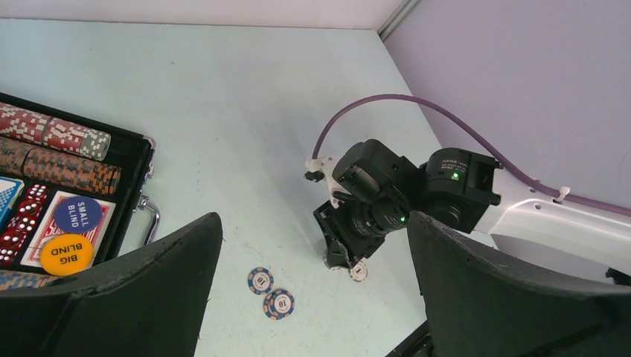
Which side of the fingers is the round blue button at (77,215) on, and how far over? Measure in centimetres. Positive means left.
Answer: 29.0
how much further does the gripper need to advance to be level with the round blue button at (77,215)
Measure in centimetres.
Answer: 13.1
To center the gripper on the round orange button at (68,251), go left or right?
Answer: left
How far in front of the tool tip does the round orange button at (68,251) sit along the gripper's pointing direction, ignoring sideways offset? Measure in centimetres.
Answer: 9.0
